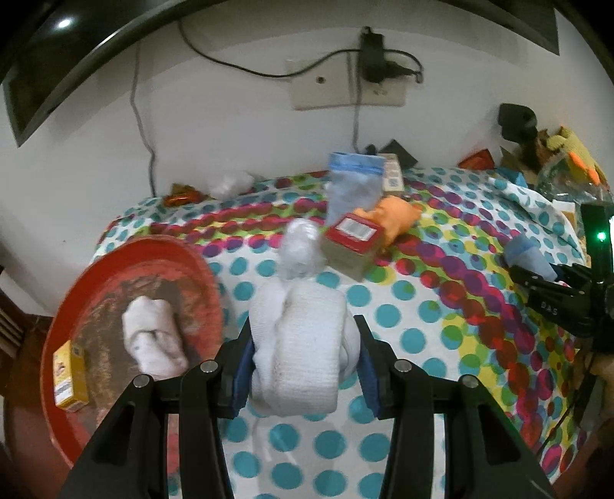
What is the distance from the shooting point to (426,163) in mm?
363

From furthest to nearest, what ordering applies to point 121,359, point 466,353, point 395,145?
point 395,145, point 121,359, point 466,353

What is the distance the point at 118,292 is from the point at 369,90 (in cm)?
46.8

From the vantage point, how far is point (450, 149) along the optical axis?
34.0cm

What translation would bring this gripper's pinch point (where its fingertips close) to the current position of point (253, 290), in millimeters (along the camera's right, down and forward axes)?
(-55, -3, 111)

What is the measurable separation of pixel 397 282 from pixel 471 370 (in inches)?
4.59

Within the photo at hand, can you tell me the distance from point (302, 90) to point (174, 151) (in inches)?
9.18

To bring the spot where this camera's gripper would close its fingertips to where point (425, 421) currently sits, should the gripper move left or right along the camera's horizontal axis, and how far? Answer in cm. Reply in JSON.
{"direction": "right", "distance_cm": 3.4}

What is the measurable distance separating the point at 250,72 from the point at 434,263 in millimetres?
342

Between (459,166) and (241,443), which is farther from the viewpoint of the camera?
(459,166)

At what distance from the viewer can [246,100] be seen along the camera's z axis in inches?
11.03

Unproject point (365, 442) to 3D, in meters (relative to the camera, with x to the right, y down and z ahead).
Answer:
(0.045, 0.137, 0.135)

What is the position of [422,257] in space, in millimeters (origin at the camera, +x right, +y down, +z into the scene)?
(130, -3, 242)

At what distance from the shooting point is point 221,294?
243mm

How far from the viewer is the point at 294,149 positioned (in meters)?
0.35

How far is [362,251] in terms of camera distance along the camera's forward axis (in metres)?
0.20

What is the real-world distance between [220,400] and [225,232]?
0.27m

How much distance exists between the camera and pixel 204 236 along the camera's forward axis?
310 mm

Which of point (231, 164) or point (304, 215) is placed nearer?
point (304, 215)

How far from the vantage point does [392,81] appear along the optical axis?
0.836 feet

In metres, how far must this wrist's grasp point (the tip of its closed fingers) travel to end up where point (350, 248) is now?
0.10

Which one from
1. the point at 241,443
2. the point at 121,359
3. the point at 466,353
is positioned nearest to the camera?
the point at 241,443

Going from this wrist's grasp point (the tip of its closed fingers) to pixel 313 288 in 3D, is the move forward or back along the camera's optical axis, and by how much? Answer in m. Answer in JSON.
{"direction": "back", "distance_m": 0.034}

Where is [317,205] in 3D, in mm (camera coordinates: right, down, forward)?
(15, -75, 319)

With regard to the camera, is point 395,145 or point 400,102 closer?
point 400,102

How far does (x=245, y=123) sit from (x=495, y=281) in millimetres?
399

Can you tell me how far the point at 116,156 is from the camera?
30.4 centimetres
